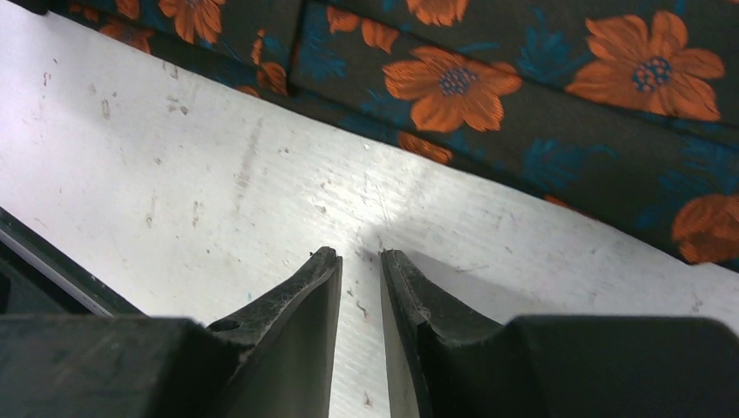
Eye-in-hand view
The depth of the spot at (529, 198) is 136 mm.
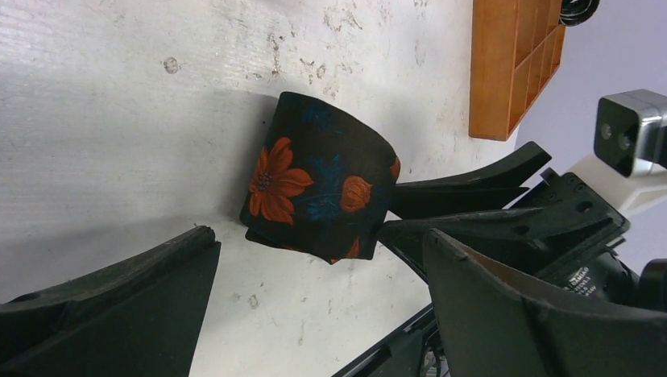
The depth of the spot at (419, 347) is 502 mm.
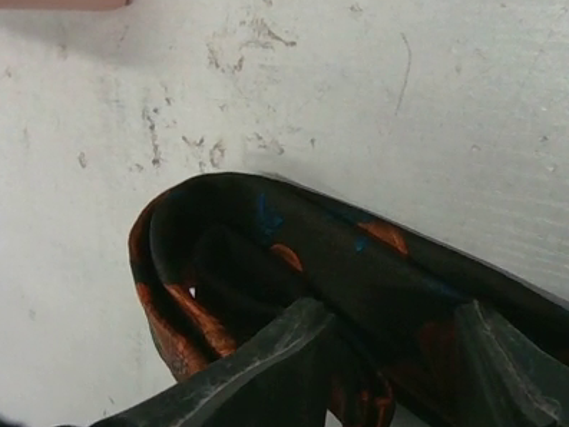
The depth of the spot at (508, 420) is 79 mm.
